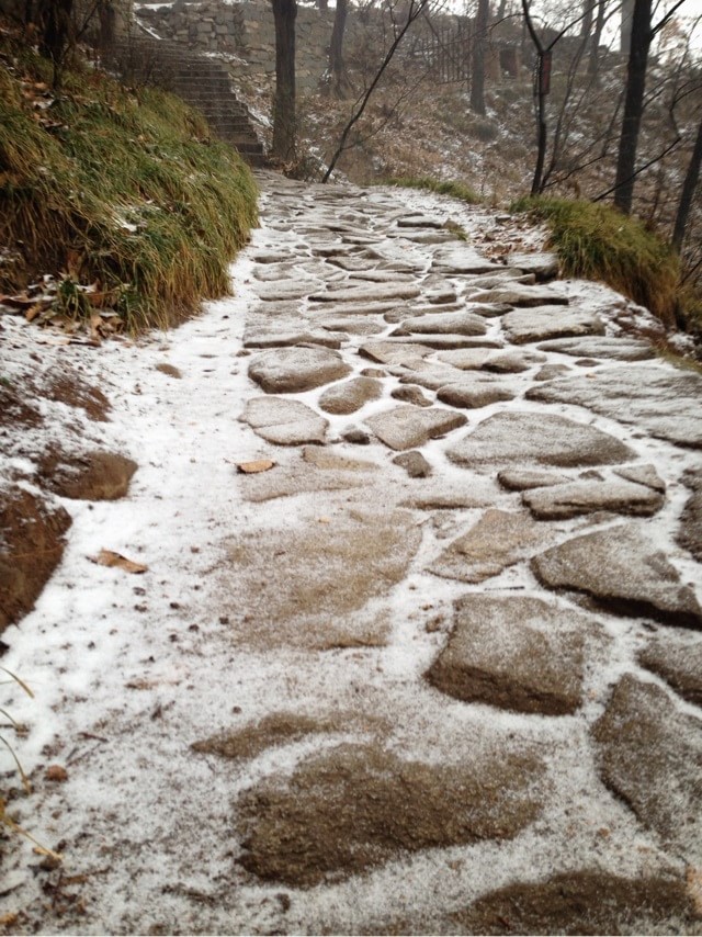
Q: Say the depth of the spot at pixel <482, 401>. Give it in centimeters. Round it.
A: around 240 centimetres
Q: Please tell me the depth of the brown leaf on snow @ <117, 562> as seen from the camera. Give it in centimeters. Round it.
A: around 162 centimetres
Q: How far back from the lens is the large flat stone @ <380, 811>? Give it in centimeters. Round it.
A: around 117 centimetres
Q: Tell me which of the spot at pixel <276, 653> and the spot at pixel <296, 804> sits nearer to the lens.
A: the spot at pixel <296, 804>
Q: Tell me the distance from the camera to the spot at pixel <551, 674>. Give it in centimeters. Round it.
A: around 135 centimetres
